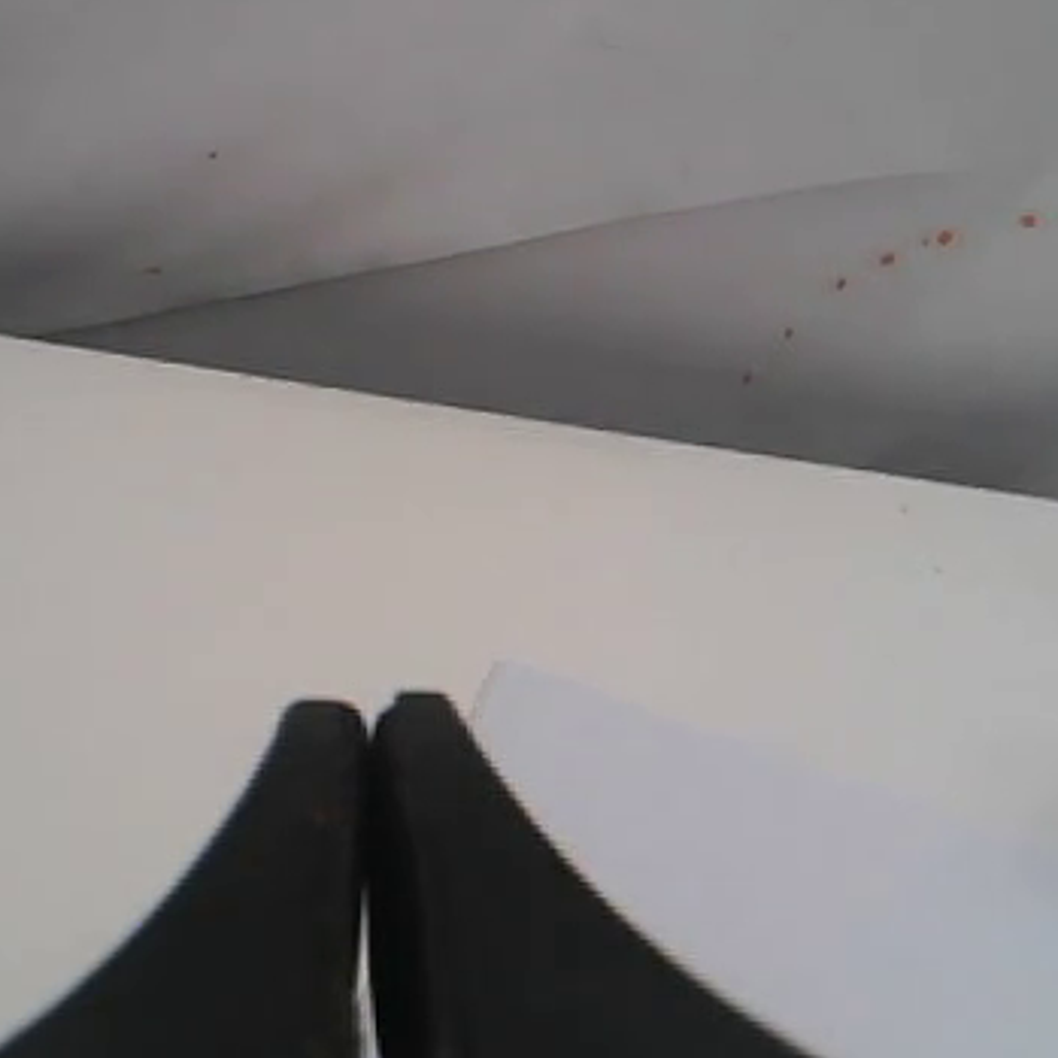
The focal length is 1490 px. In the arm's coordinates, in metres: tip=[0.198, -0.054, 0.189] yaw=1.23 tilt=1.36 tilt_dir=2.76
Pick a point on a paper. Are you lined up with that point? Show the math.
Paper: pixel (907, 944)
Where the gripper would land if it went straight down: below the picture
Gap right in the picture: about 0.233 m
Gap up in the picture: about 0.234 m
Picture right, in the arm's axes = (cos(yaw), sin(yaw)) = (cos(1.23), sin(1.23)) = (0.334, 0.942)
Picture up, in the arm's axes = (-sin(yaw), cos(yaw)) = (-0.942, 0.334)
Move = gap right * picture right + gap up * picture up = 0.233 * (0.334, 0.942) + 0.234 * (-0.942, 0.334) = (-0.143, 0.298) m
Target = tip + move = (0.198, -0.054) + (-0.143, 0.298) = (0.055, 0.244) m
Length of the move = sqrt((-0.143)^2 + 0.298^2) = 0.331 m
Lined up (within 0.02 m)? 0.331 >= 0.02, so no
